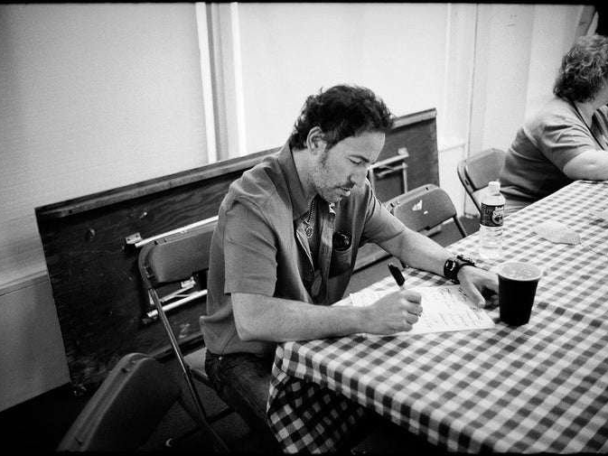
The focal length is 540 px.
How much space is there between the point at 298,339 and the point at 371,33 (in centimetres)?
307

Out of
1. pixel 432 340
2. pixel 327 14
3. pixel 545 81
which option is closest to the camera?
pixel 432 340

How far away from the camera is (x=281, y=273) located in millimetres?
1716

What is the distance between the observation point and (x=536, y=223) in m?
2.20

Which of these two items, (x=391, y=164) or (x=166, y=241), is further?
(x=391, y=164)

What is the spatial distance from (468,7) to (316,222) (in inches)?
131

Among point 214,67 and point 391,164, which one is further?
point 391,164

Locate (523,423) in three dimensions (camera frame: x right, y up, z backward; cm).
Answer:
(47, -42, -114)

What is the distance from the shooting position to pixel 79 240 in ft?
8.30

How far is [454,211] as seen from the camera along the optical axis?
2.62m

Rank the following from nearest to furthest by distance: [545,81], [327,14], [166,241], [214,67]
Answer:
[166,241]
[214,67]
[327,14]
[545,81]

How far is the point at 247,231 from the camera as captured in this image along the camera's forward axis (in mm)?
1596

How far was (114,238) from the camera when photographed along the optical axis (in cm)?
264

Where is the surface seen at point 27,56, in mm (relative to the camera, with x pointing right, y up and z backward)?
(-1241, 770, -2403)

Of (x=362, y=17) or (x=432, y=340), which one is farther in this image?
(x=362, y=17)

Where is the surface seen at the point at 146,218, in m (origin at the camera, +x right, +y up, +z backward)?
(-0.80, 0.05, -2.74)

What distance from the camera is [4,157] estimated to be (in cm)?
242

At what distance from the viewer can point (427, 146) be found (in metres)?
4.20

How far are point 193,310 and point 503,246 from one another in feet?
5.71

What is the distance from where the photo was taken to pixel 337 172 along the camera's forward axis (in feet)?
5.69

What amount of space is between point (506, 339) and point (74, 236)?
6.45 feet

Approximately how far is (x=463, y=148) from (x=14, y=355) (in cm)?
380

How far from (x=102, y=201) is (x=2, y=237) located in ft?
1.59
